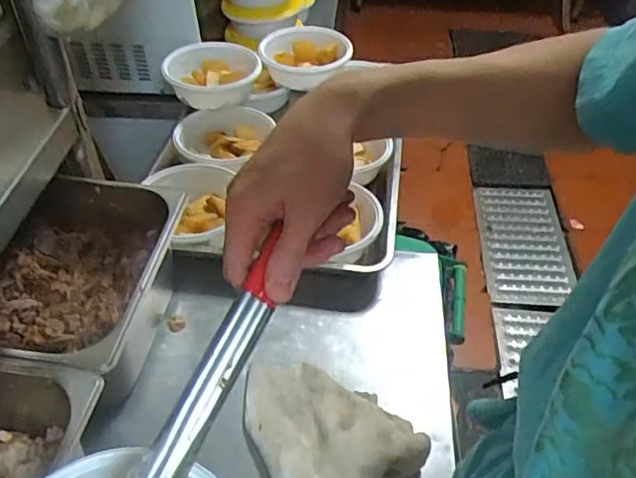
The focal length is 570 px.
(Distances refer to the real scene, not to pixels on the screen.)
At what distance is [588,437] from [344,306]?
511 millimetres

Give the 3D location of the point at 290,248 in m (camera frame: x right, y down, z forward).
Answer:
(-0.017, 0.006, 0.352)

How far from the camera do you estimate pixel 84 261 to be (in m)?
0.749

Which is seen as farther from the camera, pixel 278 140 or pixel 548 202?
pixel 548 202

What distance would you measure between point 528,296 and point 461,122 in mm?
1545

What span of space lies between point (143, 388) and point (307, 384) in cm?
20.7

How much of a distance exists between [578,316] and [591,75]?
0.162 m

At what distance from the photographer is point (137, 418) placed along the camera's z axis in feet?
2.304

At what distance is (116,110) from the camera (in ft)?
4.092

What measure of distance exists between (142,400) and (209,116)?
0.527m

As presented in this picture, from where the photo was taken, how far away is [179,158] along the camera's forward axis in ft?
3.254

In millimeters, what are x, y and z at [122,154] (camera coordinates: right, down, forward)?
(-453, -195, 1323)

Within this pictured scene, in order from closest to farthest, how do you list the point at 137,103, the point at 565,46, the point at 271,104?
the point at 565,46 < the point at 271,104 < the point at 137,103

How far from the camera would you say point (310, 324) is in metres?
0.745

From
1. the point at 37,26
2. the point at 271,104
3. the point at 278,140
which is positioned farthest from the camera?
the point at 271,104

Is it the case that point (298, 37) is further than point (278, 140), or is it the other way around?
point (298, 37)

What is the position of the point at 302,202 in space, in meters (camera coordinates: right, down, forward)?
(-0.010, -0.023, 0.349)

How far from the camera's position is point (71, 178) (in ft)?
2.389

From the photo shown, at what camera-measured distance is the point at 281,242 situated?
351 mm

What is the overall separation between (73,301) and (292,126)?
1.563ft

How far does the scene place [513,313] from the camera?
69.53 inches

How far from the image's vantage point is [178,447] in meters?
0.339

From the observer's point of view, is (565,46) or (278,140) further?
(565,46)
